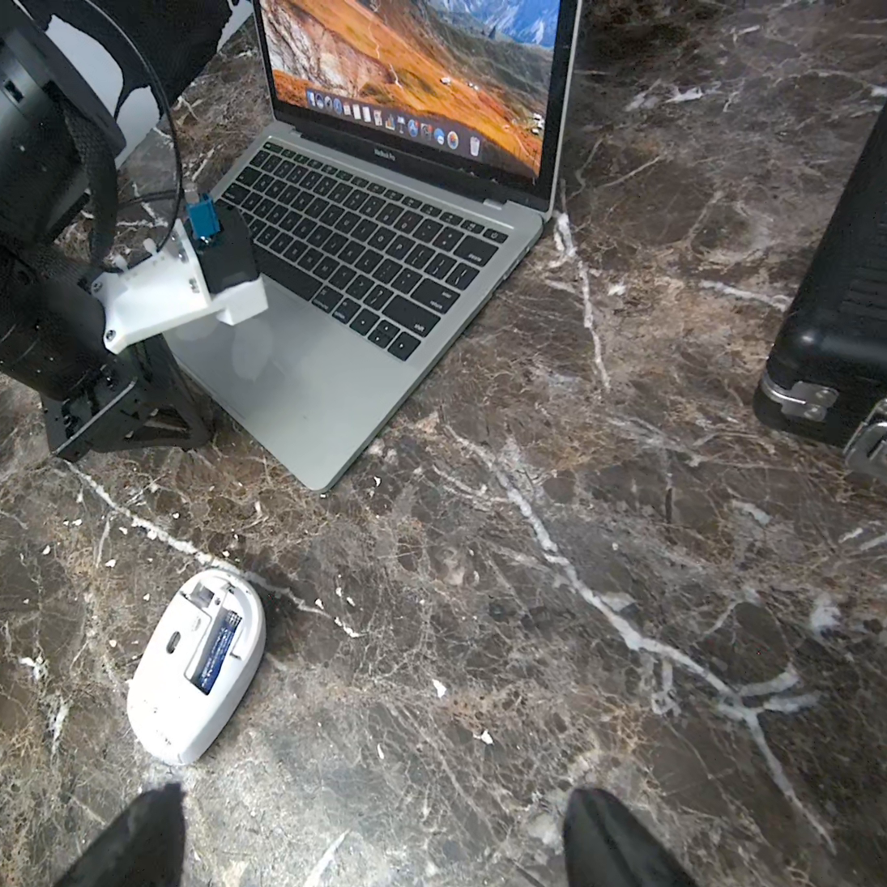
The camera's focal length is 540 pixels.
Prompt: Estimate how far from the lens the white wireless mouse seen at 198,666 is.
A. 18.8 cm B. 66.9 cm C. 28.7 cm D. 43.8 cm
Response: C

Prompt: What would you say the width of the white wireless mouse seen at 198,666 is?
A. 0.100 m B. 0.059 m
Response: B

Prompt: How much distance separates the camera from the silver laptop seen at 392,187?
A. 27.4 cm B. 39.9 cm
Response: B

